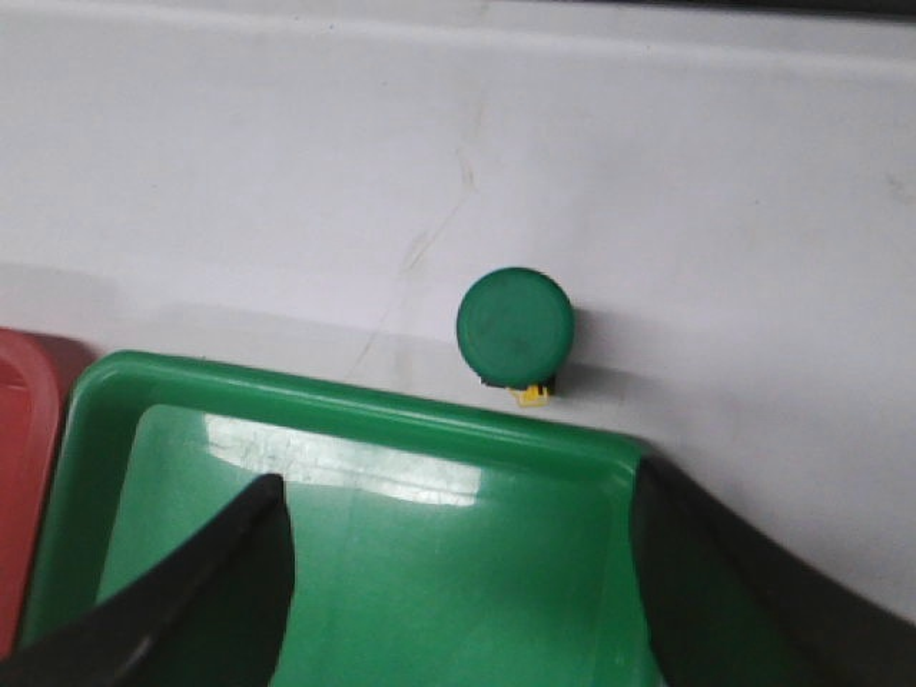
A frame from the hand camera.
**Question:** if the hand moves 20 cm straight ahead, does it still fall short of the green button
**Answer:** No.

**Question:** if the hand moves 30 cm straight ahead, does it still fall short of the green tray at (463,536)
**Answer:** No.

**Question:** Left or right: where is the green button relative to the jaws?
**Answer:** Right.

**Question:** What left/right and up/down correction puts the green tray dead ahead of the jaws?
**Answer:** 0.0 cm to the left, 11.2 cm down.

